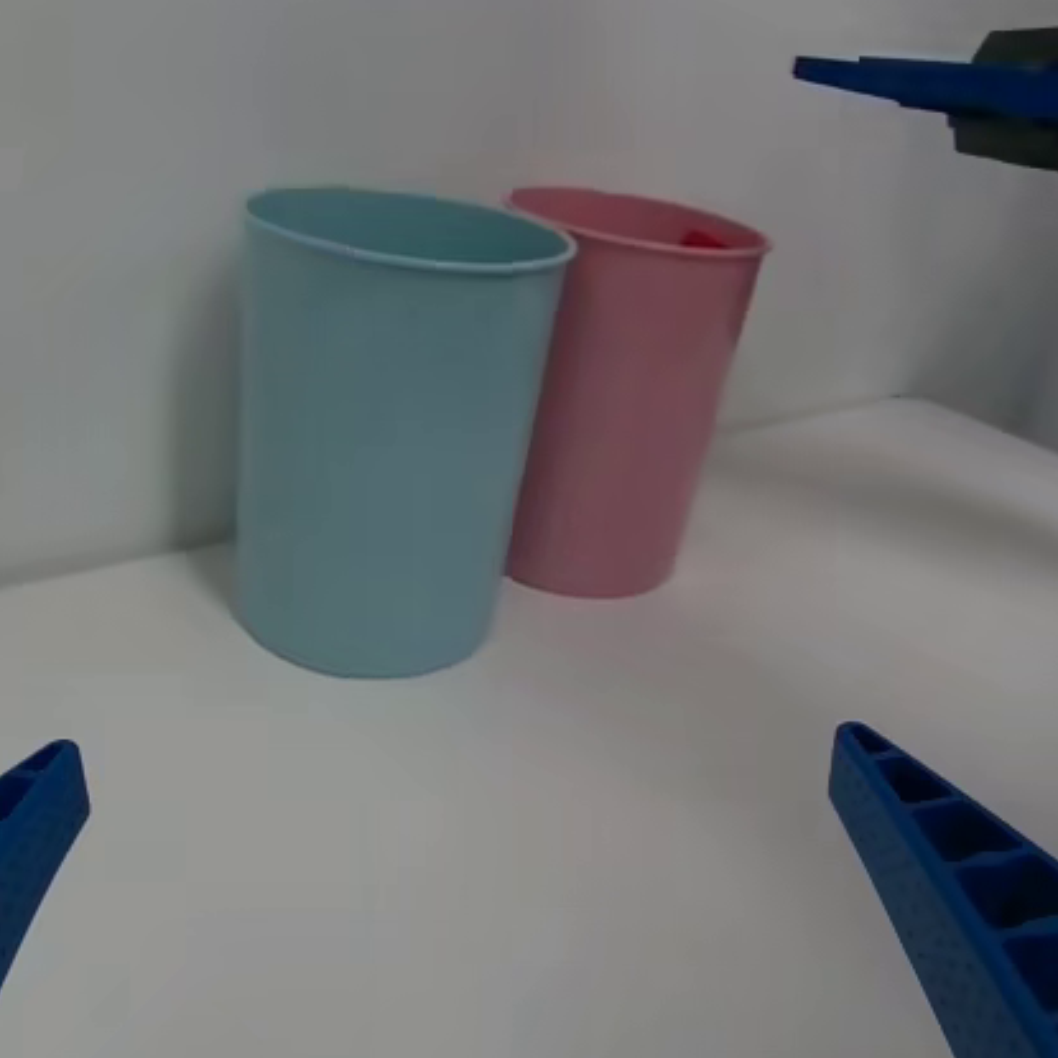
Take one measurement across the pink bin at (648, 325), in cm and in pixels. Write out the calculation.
Actual size ~ 25.8 cm
Edge pixels: (637, 593), (640, 198)
Size in the image = sqrt((640 - 637)**2 + (593 - 198)**2) = 395 px
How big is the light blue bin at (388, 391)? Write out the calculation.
Actual size ~ 26.5 cm
Edge pixels: (370, 674), (413, 197)
Size in the image = sqrt((413 - 370)**2 + (674 - 197)**2) = 479 px
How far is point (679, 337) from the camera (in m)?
0.544
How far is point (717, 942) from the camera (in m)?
0.381
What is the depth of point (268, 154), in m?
0.547
